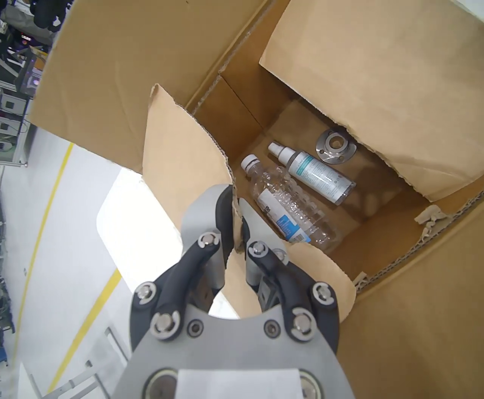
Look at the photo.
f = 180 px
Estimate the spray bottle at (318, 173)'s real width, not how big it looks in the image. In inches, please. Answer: 1.5 inches.
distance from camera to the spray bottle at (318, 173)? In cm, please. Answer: 25.4 centimetres.
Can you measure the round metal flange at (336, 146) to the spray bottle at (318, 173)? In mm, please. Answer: 56 millimetres.
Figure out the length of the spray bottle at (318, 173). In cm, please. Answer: 14.0 centimetres.
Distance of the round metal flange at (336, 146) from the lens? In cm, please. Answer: 26.5 centimetres.
